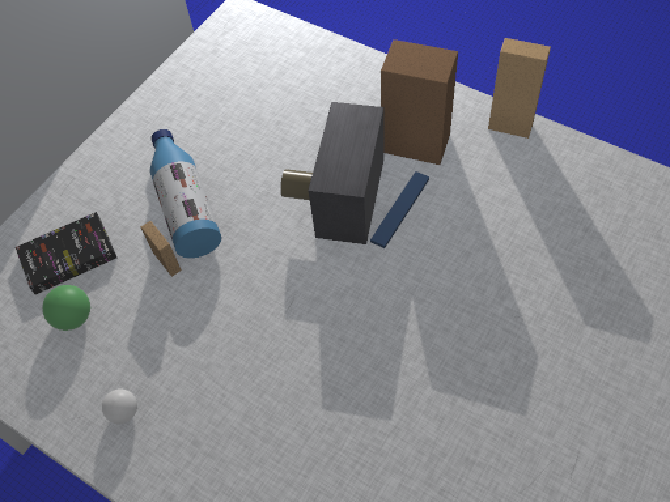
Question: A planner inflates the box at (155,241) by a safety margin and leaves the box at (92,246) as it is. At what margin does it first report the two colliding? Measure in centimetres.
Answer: 5 centimetres

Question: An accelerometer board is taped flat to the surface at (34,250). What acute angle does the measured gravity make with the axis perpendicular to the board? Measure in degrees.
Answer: 0 deg

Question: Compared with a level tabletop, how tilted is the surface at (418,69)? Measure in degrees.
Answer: 1 deg

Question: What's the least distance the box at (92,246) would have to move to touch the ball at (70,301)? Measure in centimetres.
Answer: 3 centimetres

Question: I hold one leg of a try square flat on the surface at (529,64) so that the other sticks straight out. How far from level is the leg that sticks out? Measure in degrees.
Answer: 1 deg

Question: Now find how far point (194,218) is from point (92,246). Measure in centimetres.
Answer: 15 centimetres

